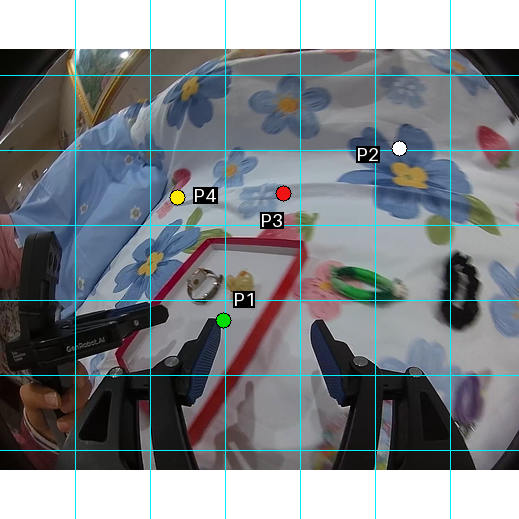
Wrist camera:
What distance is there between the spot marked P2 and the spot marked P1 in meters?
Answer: They're about 0.463 m apart.
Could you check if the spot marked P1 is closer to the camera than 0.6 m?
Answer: Yes
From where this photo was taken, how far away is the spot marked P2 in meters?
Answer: Depth: 0.283 m.
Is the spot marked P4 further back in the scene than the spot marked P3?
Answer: Yes
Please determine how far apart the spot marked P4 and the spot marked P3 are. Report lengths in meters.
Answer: They're about 0.382 m apart.
